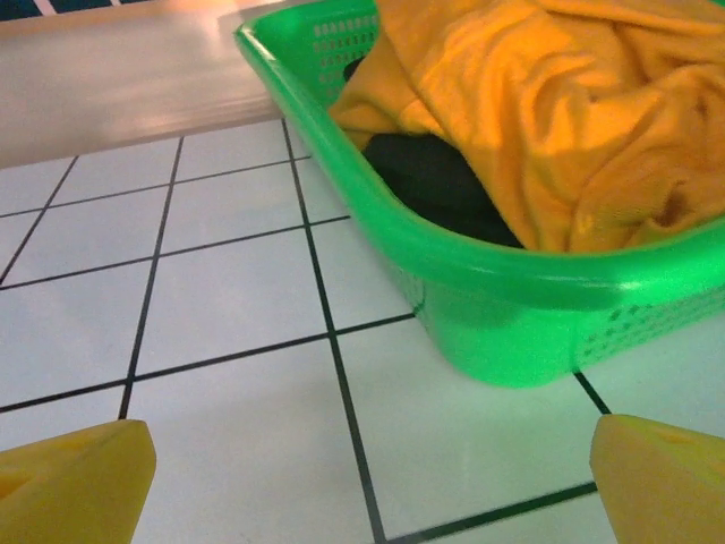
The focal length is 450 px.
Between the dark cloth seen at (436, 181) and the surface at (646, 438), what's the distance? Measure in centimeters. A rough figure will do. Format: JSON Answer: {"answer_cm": 13}
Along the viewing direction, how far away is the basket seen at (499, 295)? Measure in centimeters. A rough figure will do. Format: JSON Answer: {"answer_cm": 11}
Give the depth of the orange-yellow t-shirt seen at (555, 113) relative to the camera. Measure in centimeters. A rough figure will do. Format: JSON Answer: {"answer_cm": 15}
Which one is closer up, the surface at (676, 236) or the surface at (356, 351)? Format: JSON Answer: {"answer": "surface at (676, 236)"}
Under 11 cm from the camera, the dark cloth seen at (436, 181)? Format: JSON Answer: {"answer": false}
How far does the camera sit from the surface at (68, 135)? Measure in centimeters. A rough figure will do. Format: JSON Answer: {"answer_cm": 43}
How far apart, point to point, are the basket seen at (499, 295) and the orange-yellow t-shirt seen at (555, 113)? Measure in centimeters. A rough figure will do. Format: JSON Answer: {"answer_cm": 8}
